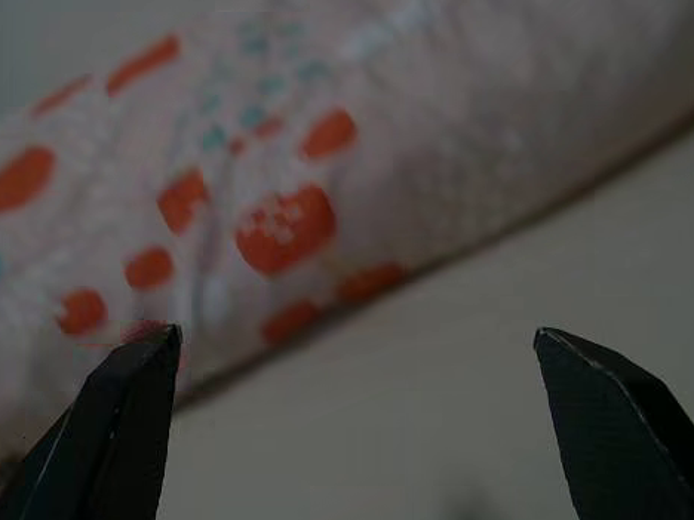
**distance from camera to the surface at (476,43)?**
From the viewpoint of this photo, the surface at (476,43) is 264mm away.

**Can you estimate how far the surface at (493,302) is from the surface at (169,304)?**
The vector from the surface at (169,304) to the surface at (493,302) has a length of 144mm.

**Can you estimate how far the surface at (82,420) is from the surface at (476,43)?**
The actual distance between the surface at (476,43) and the surface at (82,420) is close to 238mm.

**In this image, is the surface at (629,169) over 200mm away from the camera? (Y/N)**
Y

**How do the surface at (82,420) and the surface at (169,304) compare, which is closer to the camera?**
Looking at the surface at (82,420) and the surface at (169,304), the camera sits closer to the surface at (82,420).

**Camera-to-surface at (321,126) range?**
From the viewpoint of this photo, the surface at (321,126) is 272mm away.

